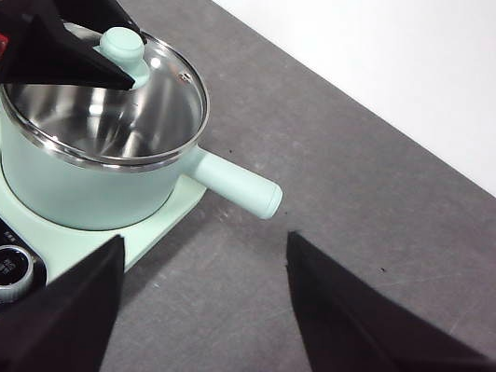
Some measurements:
Question: If this photo were rotated 90 degrees counterclockwise, would the lid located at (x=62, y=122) end up nearer the top or bottom?
[A] bottom [B] top
Answer: [A] bottom

Question: Would you be wrong to say the lid is in neither the centre nor the left of the picture?
[A] yes [B] no
Answer: [A] yes

